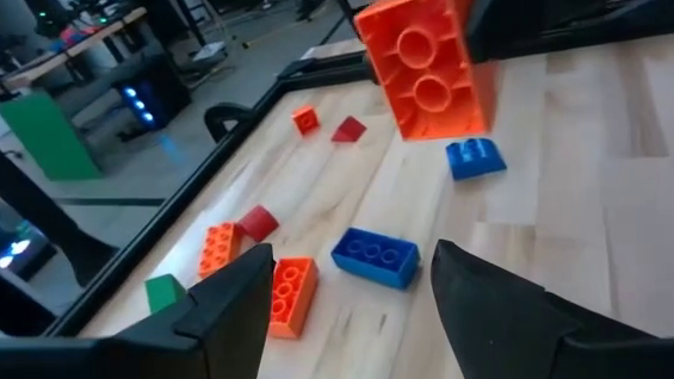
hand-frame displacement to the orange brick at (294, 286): 2.8 centimeters left, 12.1 centimeters down, 17.4 centimeters forward
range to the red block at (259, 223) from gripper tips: 30.0 centimeters
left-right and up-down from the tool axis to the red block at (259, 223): 6.9 centimeters left, 10.9 centimeters down
